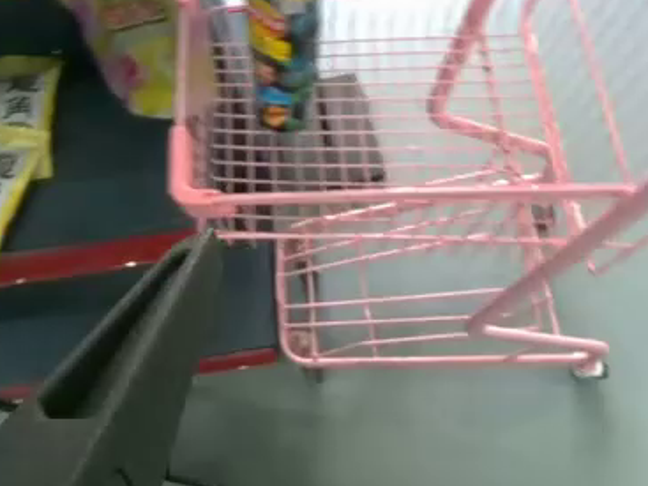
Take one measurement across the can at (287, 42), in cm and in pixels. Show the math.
True size ≈ 6.3 cm
Edges: (249, 42), (316, 42)
Size in pixels = 316 - 249 = 67 px
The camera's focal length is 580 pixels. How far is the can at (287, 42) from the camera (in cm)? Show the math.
Distance = focal length · true size / size in pixels = 580 · 6.3 / 67 = 54.5 cm
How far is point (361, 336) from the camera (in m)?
1.144
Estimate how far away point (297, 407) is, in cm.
113.2
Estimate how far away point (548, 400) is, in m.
1.145
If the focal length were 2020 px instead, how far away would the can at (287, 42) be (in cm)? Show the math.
Distance = focal length · true size / size in pixels = 2020 · 6.3 / 67 = 189.9 cm
